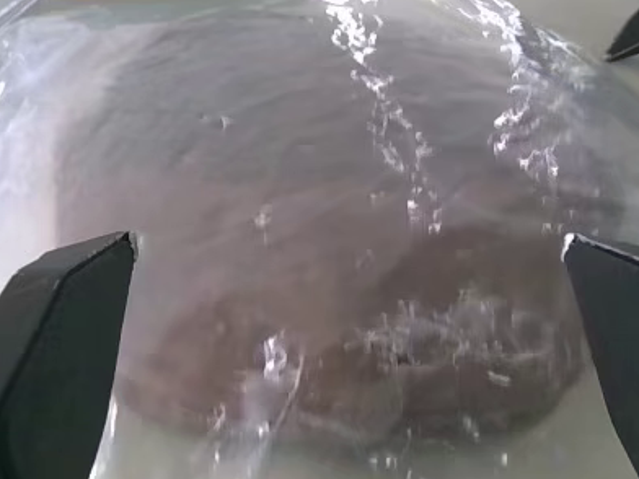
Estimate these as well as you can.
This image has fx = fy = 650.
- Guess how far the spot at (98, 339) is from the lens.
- 0.082 m
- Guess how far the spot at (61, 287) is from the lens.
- 0.073 m
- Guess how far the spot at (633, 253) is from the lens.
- 0.089 m
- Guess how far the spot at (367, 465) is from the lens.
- 0.132 m
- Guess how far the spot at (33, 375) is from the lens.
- 0.065 m
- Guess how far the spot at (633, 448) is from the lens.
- 0.085 m
